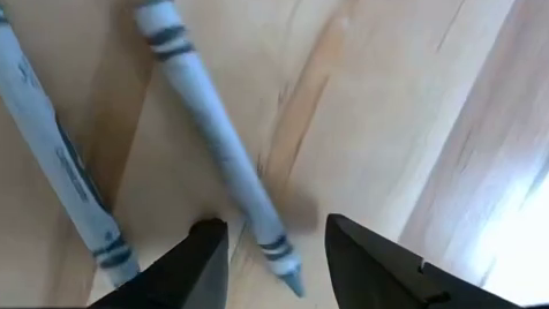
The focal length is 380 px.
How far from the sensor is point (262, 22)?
9.0 centimetres

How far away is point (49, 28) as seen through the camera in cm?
7.8

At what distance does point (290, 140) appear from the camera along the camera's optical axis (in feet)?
0.33

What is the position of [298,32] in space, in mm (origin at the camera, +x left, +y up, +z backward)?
(-6, 30, -93)

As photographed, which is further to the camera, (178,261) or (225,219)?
(225,219)

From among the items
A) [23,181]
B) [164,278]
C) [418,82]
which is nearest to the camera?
[164,278]

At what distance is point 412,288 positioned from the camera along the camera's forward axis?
6.5 cm

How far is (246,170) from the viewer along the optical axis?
0.10 metres

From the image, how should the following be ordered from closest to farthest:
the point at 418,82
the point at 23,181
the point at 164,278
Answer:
1. the point at 164,278
2. the point at 23,181
3. the point at 418,82

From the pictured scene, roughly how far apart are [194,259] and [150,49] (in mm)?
49

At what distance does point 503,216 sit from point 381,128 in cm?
5.8

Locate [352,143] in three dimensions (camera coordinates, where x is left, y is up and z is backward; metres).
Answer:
(-0.021, 0.003, -0.106)

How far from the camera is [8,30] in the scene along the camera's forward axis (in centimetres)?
7.5

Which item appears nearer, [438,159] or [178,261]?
[178,261]

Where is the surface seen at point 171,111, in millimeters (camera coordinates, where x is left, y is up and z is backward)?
(25, 11, -90)

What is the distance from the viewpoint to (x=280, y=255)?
10.7cm

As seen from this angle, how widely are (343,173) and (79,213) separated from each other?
0.07m

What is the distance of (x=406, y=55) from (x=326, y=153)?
33 millimetres

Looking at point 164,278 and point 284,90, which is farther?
point 284,90

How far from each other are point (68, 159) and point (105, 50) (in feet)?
0.09

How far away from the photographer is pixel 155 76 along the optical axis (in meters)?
0.09

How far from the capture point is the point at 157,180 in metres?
0.09

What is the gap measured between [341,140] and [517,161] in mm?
62
